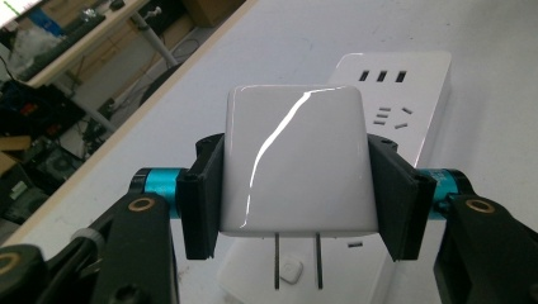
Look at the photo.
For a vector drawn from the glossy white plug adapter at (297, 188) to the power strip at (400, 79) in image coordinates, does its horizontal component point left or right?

right

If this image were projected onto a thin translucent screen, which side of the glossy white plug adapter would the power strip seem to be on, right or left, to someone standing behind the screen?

left

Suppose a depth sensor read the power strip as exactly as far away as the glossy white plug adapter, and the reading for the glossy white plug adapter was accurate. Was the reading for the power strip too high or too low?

too low

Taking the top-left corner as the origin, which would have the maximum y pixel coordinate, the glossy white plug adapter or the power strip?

the glossy white plug adapter

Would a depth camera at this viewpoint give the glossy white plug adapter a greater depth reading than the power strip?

no

